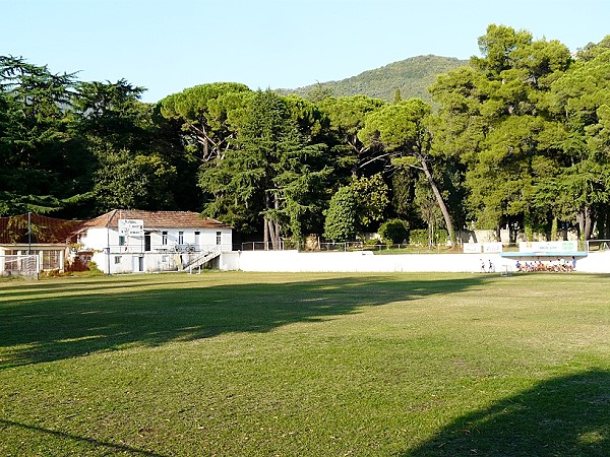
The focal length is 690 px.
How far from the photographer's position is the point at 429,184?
2662 inches

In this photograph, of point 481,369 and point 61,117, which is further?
point 61,117

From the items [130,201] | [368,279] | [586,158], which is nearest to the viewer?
[368,279]

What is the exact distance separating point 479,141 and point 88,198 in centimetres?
3596

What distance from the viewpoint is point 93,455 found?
7.14m

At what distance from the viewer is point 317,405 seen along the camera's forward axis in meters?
9.18

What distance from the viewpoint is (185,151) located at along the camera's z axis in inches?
2968

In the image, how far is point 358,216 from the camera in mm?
66188

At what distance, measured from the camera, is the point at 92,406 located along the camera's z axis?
30.5ft

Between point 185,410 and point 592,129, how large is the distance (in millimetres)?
51791

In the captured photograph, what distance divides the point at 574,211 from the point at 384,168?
22.6m

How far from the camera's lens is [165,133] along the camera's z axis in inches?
2923

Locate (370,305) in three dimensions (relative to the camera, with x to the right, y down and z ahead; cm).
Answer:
(232, 272, 2455)

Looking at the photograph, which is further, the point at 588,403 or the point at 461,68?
the point at 461,68

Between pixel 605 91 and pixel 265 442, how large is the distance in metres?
53.2

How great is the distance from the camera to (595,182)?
178ft

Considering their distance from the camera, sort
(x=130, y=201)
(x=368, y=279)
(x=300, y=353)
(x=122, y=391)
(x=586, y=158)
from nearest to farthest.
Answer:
(x=122, y=391), (x=300, y=353), (x=368, y=279), (x=586, y=158), (x=130, y=201)

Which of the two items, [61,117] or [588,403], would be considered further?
[61,117]

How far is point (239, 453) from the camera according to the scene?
7.18 meters

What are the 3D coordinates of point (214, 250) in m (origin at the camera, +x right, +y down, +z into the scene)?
(-8.72, 2.10, 66.38)

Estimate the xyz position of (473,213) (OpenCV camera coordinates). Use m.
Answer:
(16.61, -1.46, 68.38)

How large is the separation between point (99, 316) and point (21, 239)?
4056 centimetres

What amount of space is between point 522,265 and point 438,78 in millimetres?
19986
